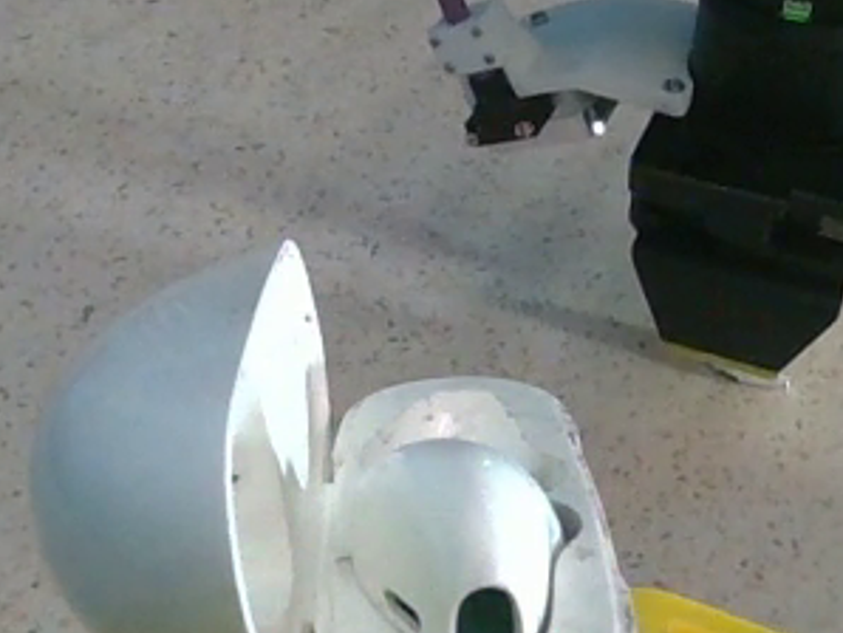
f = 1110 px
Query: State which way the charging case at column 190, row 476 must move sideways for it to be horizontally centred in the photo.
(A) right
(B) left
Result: (A) right
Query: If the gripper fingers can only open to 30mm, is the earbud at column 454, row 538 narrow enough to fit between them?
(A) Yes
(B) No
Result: (A) Yes
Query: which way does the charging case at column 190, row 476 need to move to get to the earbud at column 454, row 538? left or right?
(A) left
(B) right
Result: (B) right
